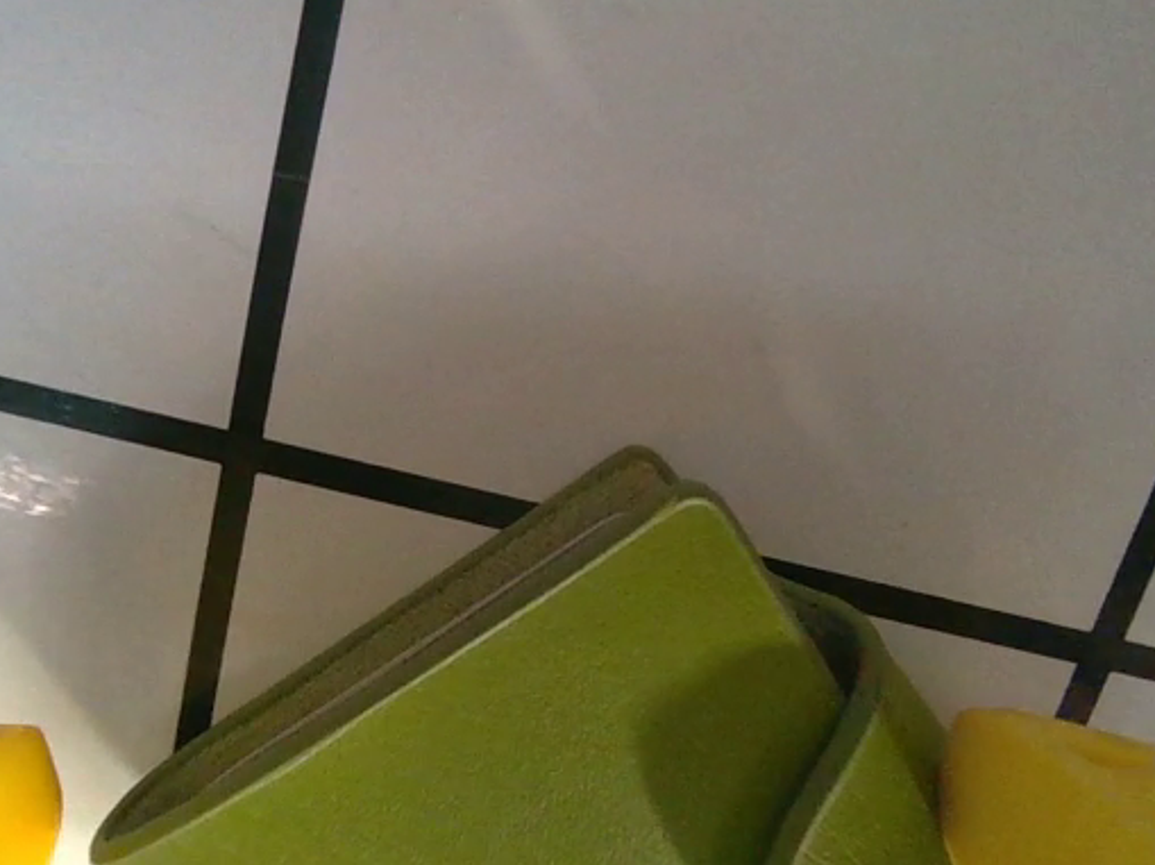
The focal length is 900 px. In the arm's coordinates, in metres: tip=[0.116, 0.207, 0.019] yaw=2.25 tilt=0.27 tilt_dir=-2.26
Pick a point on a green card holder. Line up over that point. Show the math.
Green card holder: at (611, 748)
Spot straight below the gripper: (491, 769)
Offset right in the image ≈ 0.012 m
Offset up in the image ≈ 0.006 m
Image right, in the arm's axes = (cos(yaw), sin(yaw)) = (cos(2.25), sin(2.25)) = (-0.628, 0.778)
Image up, in the arm's axes = (-sin(yaw), cos(yaw)) = (-0.778, -0.628)
Move = offset right * image right + offset up * image up = 0.012 * (-0.628, 0.778) + 0.006 * (-0.778, -0.628) = (-0.012, 0.006) m
Goal = tip + move = (0.116, 0.207) + (-0.012, 0.006) = (0.104, 0.213) m
Distance to move = sqrt((-0.012)^2 + 0.006^2) = 0.013 m
Already lined up (within 0.02 m)? 0.013 < 0.02, so yes
